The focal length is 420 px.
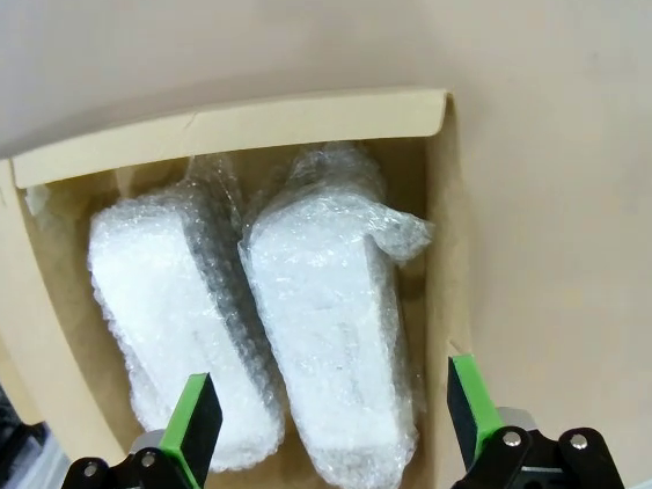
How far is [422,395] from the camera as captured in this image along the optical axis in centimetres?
21.5

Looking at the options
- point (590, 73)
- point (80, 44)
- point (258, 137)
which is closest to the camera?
point (258, 137)

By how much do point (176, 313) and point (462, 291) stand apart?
124 mm

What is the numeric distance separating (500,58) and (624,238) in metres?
0.14

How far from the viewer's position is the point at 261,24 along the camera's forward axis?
201 mm

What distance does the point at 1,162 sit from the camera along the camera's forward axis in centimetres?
15.6

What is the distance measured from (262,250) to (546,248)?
0.17m

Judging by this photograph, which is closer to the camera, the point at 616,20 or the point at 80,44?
the point at 616,20

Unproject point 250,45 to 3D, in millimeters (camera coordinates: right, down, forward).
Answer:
(-40, -106, 206)

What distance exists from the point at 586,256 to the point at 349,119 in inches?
7.62

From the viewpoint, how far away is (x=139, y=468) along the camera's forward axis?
0.09 meters

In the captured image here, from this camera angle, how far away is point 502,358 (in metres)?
0.27

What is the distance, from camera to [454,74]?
0.20 m

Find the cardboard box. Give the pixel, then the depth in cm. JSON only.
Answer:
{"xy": [444, 252], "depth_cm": 17.0}

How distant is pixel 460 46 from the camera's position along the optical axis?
0.642ft

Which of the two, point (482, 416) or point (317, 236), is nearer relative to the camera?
point (482, 416)

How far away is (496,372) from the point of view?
0.27 m

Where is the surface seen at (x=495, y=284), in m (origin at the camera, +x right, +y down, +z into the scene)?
(0.104, 0.024, 0.245)
